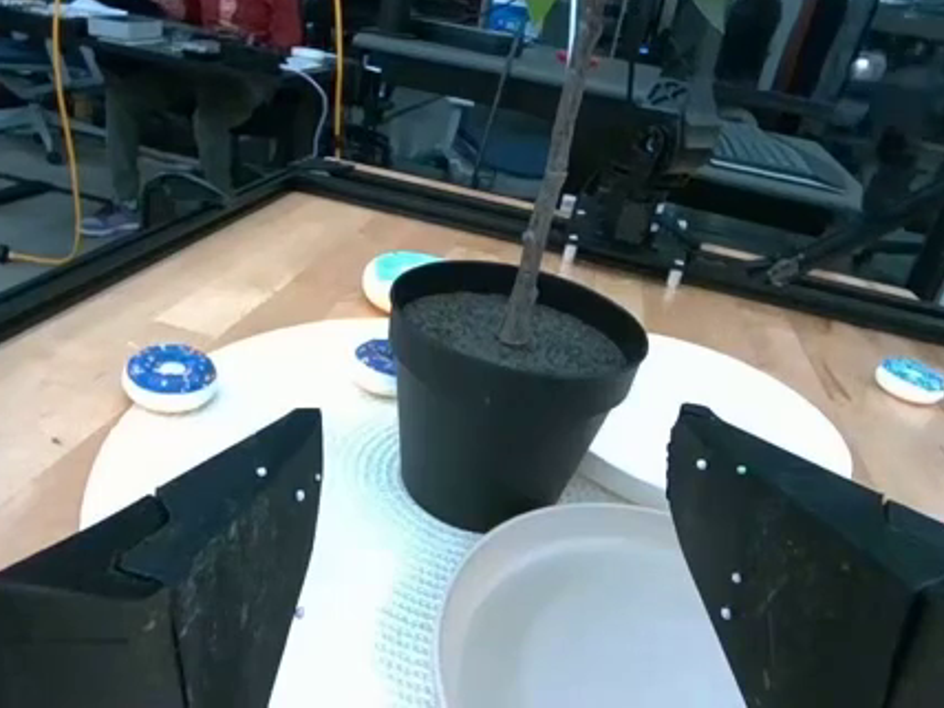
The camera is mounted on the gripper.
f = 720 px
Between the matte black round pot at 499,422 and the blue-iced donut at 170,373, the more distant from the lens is the blue-iced donut.
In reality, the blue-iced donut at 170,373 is 0.047 meters wide.
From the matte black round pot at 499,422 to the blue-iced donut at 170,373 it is 0.192 meters.
